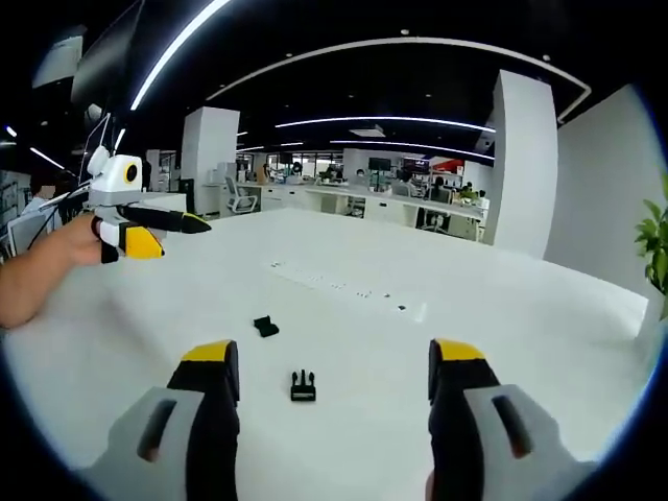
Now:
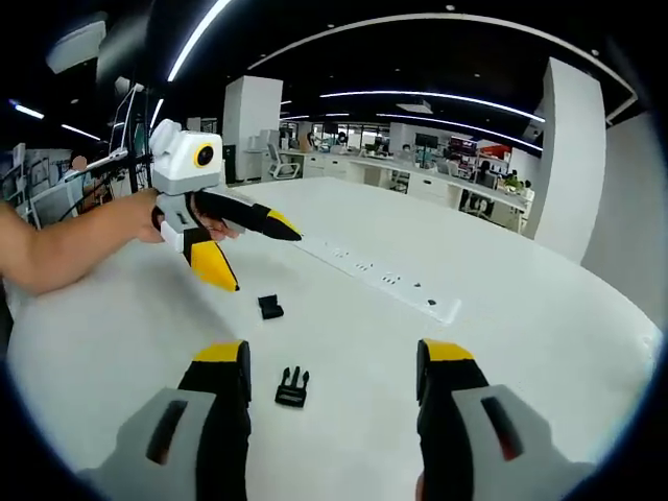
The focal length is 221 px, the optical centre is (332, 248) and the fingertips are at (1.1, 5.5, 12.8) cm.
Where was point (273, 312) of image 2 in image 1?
[270, 330]
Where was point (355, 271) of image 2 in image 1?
[331, 290]
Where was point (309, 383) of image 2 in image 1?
[315, 381]
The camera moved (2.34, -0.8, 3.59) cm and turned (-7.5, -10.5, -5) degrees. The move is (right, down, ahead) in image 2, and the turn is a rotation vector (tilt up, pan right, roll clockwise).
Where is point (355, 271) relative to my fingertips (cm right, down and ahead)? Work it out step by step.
In image 1: (331, 290)
Lens distortion: small
Corrected for the turn = (331, 290) rotated by (7.5, 10.5, 5) degrees = (369, 262)
Disparity in x = 369 - 355 = 14 px
Pixels from centre = 369 - 332 = 37 px
Depth = (focal length × move right - pixels from centre × move ahead) / disparity = (221 × 2.34 - 37 × 3.59) / 14 = (517.14 - 132.83) / 14 = 384.31 / 14 = 27.5 cm
Right of the camera = (x - centre x) × depth / focal length = (355 - 332) × 27.5 / 221 = 2.9 cm
Down from the camera = (y - centre y) × depth / focal length = (271 - 248) × 27.5 / 221 = 2.9 cm
Offset = (right, down, depth) - fingertips = (2.9, 2.9, 27.5) - (1.1, 5.5, 12.8) = (1.8, -2.6, 14.7) cm
Between the fingers? no
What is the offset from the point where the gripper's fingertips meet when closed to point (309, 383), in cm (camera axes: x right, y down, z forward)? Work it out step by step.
In image 1: (315, 381)
Lens distortion: large, but it has little effect on this depth
Corrected for the turn = (315, 381) rotated by (7.5, 10.5, 5) degrees = (346, 344)
Disparity in y = 344 - 383 = -39 px
Pixels from centre = 344 - 248 = 96 px
Depth = (focal length × move down - pixels from centre × move ahead) / disparity = (221 × (-0.8) - 96 × 3.59) / (-39) = (-176.8 - 344.64) / (-39) = -521.44 / (-39) = 13.4 cm
Right of the camera ≈ -1.6 cm
Down from the camera ≈ 9.5 cm
Offset = (right, down, depth) - fingertips = (-1.6, 9.5, 13.4) - (1.1, 5.5, 12.8) = (-2.7, 4.0, 0.6) cm
Between the fingers? no
